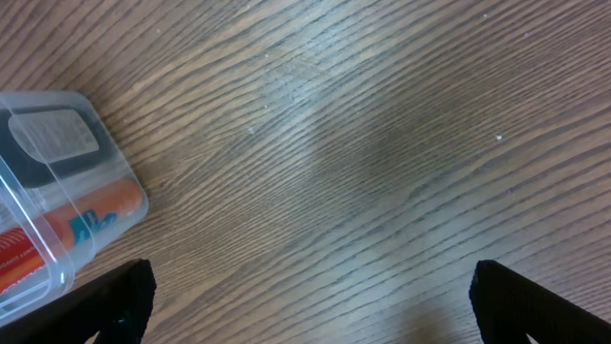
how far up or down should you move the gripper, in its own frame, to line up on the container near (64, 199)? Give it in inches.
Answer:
1.3 in down
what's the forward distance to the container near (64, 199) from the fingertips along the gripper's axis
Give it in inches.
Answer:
3.7 in
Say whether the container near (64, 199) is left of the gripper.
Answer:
yes
